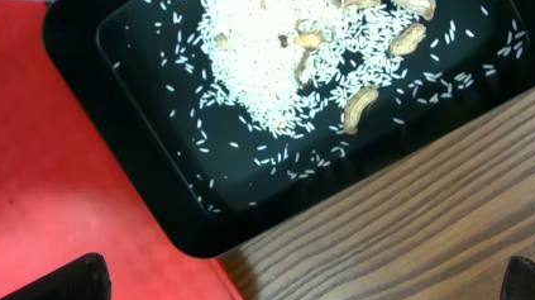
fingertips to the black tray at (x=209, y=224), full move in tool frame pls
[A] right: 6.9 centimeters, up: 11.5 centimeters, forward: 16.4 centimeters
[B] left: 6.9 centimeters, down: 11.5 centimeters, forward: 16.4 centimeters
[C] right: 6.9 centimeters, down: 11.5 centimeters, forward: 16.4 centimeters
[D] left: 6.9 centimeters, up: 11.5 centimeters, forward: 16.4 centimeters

[B] left: 6.9 centimeters, down: 11.5 centimeters, forward: 16.4 centimeters

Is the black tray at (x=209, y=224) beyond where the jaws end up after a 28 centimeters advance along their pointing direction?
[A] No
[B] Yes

[A] No

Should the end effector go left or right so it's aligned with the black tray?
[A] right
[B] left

[B] left

